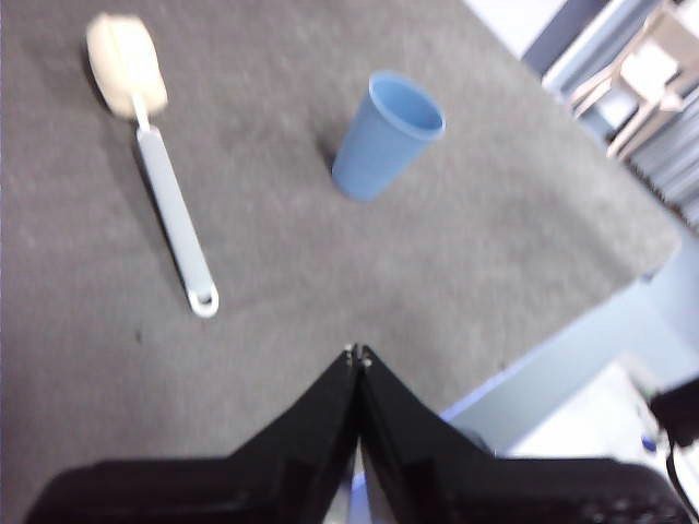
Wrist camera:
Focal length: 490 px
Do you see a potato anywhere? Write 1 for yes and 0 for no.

0

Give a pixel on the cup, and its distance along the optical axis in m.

x=387, y=137, 0.445 m

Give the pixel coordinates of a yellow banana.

I can't spot any yellow banana.

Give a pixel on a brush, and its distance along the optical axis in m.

x=152, y=152, 0.394 m

